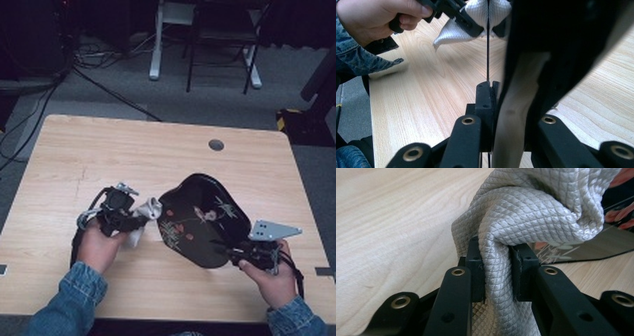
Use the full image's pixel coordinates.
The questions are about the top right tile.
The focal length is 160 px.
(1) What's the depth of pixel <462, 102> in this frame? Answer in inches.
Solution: Close to 9.0in.
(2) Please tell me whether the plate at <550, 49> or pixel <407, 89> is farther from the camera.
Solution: Pixel <407, 89> sits farther back.
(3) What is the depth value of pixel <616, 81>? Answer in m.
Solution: It's roughly 0.206m from the lens.
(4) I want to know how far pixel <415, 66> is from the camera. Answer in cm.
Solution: Estimated at 31.5cm.
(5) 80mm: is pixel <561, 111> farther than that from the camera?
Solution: Yes
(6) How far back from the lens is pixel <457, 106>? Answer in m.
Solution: I'd say 0.225m.
